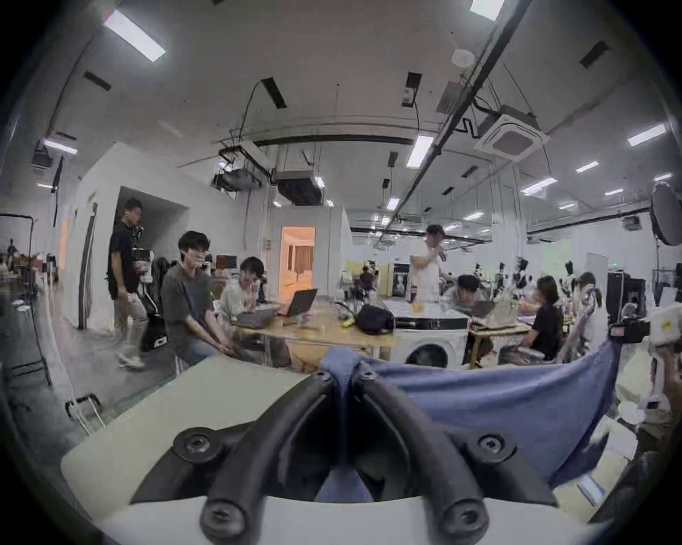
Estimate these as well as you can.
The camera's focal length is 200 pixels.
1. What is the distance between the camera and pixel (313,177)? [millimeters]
4924 millimeters
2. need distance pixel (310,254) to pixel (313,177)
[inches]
98.3 inches
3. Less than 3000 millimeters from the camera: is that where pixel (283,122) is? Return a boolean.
false
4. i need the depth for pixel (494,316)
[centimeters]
138.6 centimeters
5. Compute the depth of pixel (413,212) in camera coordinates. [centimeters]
872.1 centimeters
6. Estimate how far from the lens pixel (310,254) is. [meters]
6.490 meters
